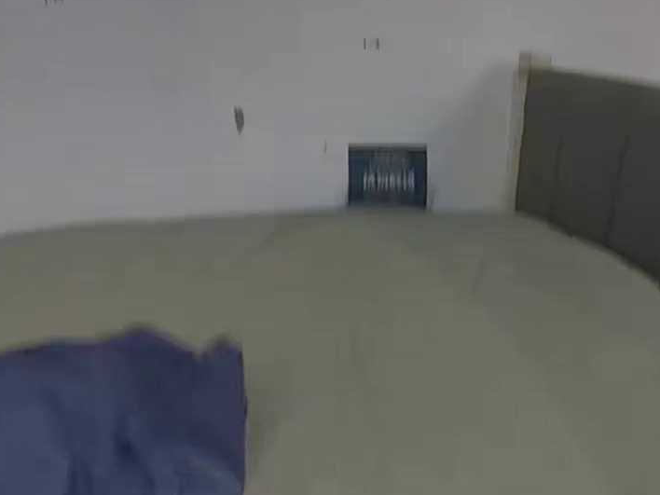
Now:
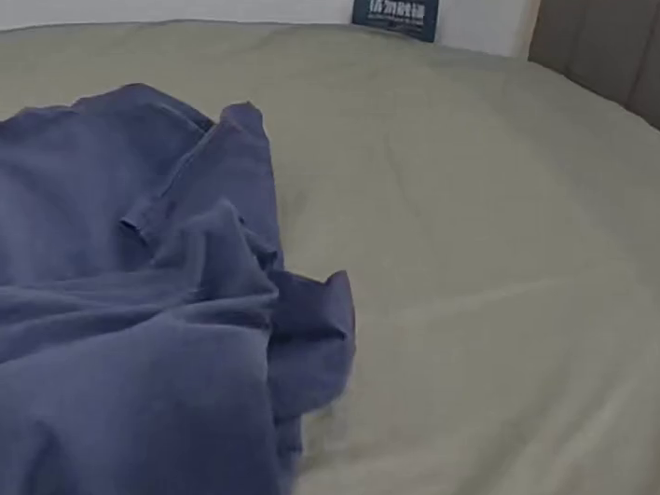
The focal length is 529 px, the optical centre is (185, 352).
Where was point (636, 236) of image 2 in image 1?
[587, 404]
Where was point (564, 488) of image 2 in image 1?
out of view
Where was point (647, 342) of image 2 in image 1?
out of view
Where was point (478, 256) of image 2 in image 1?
[421, 461]
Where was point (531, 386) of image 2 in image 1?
out of view
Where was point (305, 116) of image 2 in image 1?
[287, 330]
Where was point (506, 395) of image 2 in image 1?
out of view
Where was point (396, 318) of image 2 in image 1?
out of view
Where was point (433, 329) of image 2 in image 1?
out of view
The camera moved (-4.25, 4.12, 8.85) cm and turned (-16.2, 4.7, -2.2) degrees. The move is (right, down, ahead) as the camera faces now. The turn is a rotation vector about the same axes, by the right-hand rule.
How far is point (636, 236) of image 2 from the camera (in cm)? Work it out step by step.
Same point in image 1: (587, 404)
Lens distortion: too large to triangulate
Estimated depth ≈ 32.7 cm
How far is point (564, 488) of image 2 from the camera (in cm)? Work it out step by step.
Same point in image 1: out of view, so can't triangulate
Estimated depth ≈ 19.6 cm
